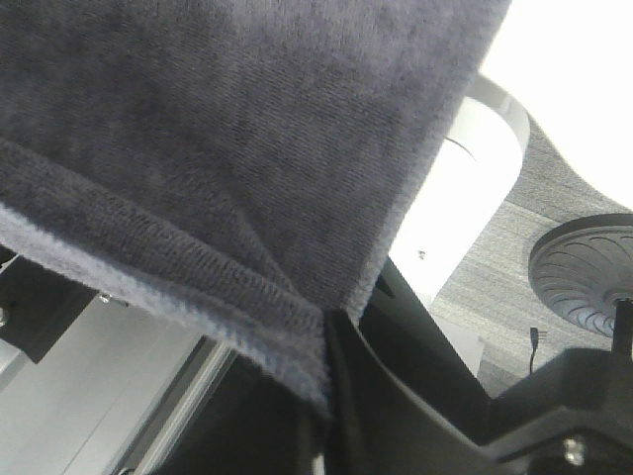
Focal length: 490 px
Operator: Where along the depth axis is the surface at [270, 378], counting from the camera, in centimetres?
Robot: 8.6 centimetres
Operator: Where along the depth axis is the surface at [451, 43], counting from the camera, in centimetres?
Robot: 13.2 centimetres
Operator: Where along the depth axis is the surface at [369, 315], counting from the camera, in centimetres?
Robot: 30.7 centimetres
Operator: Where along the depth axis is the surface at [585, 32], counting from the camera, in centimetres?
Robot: 12.3 centimetres
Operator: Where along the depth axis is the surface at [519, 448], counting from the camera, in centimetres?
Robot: 20.6 centimetres
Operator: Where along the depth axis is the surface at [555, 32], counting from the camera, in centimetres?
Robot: 12.5 centimetres
